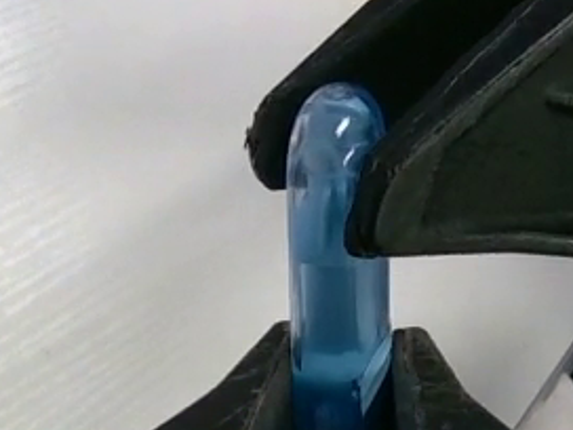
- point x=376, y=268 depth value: 11.2 centimetres
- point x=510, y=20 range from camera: 11.0 centimetres
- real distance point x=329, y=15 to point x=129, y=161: 14.9 centimetres
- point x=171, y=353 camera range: 31.0 centimetres
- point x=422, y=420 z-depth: 9.4 centimetres
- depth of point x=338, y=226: 10.7 centimetres
